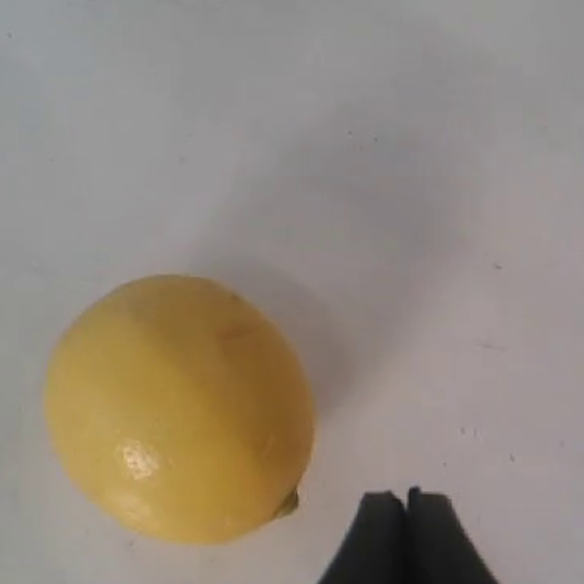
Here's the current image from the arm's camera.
Q: Along the line the hand is pointing, how far ahead of the fingertips does the small round bright yellow lemon lie?
A: roughly 4.5 centimetres
Q: Relative to the gripper, is the small round bright yellow lemon on the left? Reply YES or NO.
A: YES
Q: vertical distance from gripper axis to the small round bright yellow lemon (tool frame)?
A: up by 0.3 centimetres
